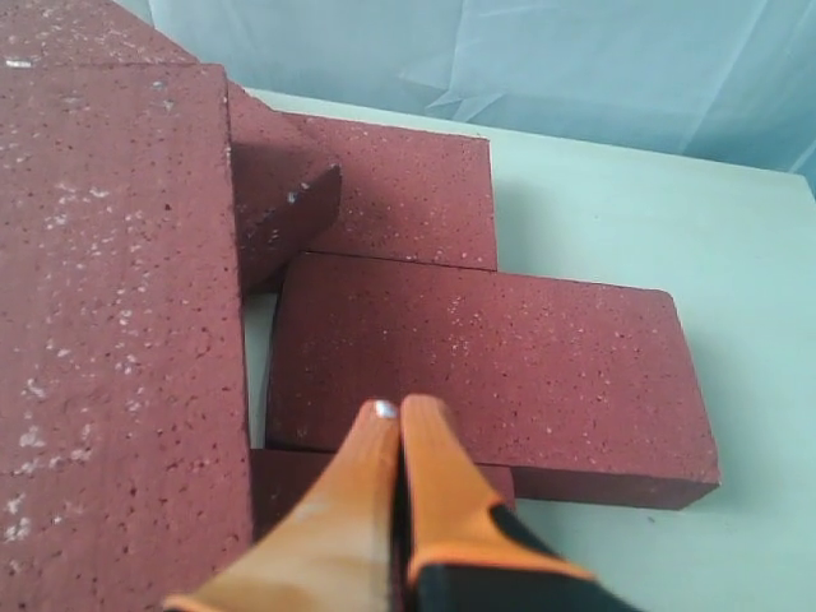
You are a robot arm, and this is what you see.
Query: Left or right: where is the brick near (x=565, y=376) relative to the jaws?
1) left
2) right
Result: 2
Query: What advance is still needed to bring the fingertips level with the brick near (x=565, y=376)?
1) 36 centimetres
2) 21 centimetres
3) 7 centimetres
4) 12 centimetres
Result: 2
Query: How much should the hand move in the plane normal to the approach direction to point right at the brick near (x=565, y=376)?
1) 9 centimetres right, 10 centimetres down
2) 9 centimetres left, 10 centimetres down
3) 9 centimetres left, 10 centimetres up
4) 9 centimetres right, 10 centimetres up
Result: 1
